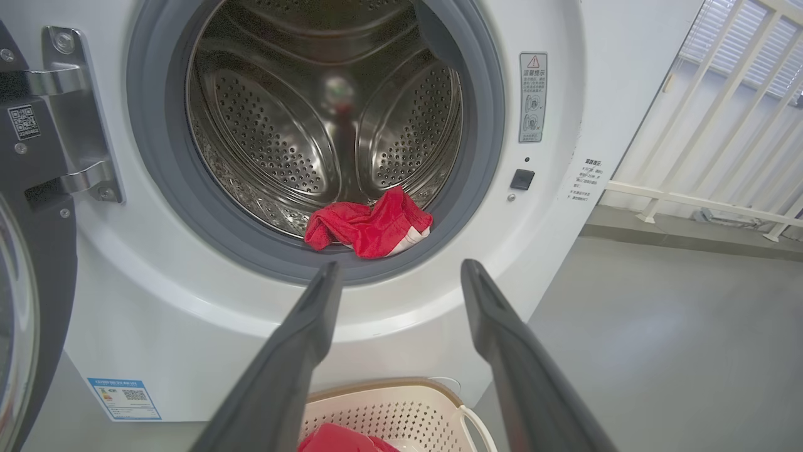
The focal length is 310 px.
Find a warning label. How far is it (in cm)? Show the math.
Position in the image: (534, 60)
Opposite edges: (532, 142), (533, 53)
Size in the image = sqrt((533 - 532)**2 + (142 - 53)**2) = 89 px
Physical size ~ 8.0 cm
Distance = focal length * physical size / size in the image = 310 * 8.0 / 89 = 27.9 cm
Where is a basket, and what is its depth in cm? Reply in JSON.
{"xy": [408, 412], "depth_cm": 45.8}
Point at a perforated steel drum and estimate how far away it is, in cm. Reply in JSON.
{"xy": [324, 91], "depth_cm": 56.5}
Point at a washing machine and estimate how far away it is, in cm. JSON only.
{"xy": [213, 115], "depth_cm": 52.4}
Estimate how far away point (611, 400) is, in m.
0.629
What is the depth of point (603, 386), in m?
0.656
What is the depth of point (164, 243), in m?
0.297
